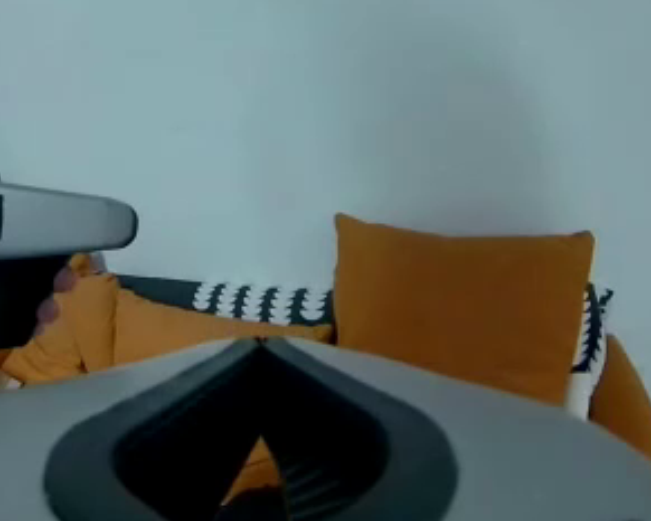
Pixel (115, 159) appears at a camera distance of 26 in.
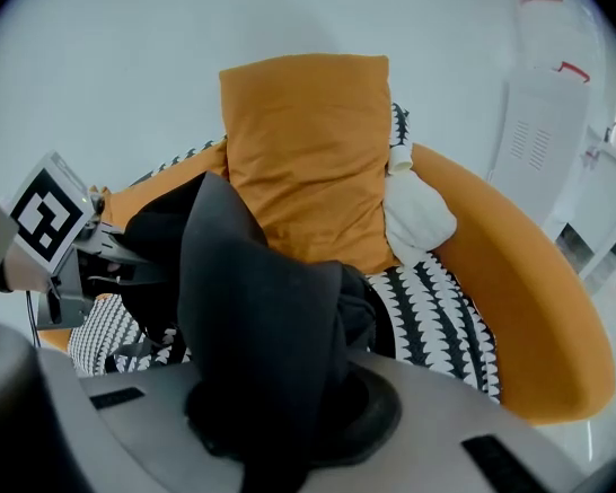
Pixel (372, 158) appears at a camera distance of 11 in.
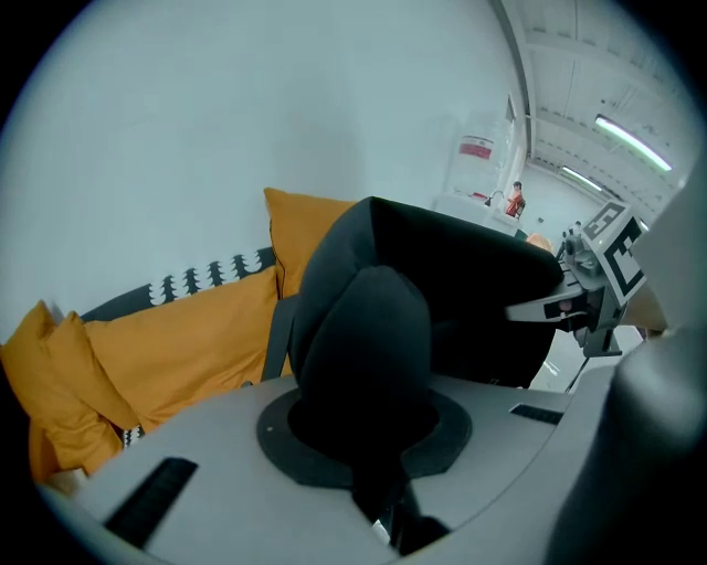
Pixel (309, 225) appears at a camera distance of 15 in.
